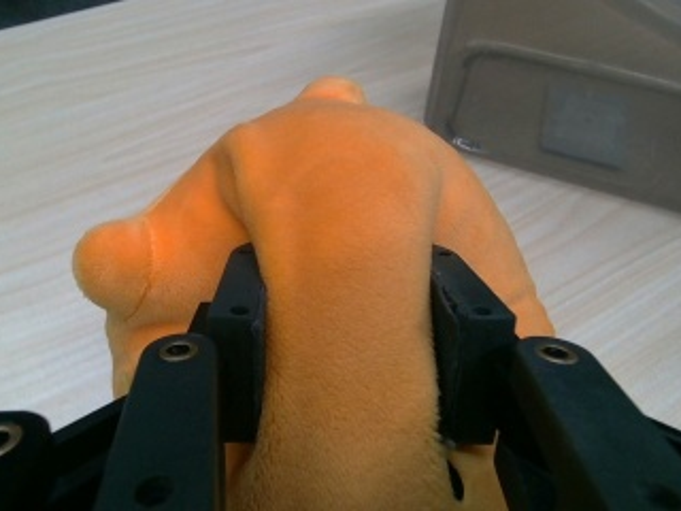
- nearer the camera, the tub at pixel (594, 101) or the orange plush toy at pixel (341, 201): orange plush toy
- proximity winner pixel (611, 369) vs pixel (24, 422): pixel (24, 422)
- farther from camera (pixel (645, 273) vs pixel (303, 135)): pixel (645, 273)
